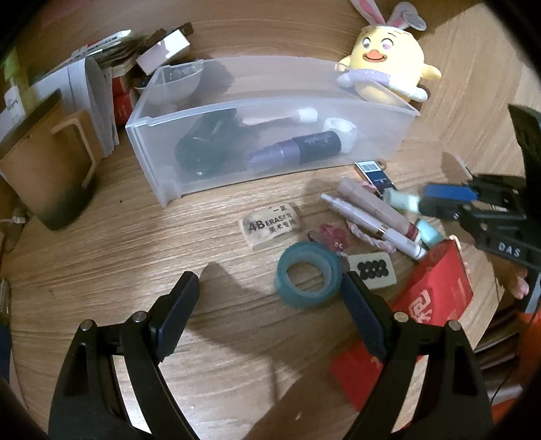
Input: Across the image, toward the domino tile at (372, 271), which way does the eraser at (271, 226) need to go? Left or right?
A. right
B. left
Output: A
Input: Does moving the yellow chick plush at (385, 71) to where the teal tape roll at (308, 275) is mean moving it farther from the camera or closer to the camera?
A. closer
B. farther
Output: A
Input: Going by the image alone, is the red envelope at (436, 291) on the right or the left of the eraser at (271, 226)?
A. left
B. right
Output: B
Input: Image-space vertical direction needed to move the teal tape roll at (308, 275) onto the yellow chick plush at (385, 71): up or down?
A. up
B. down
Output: A
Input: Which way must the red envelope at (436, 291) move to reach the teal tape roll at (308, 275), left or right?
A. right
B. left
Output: B
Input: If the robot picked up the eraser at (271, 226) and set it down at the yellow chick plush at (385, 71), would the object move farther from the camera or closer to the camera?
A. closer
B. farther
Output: B
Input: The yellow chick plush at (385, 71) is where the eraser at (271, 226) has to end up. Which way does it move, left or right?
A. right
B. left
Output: A
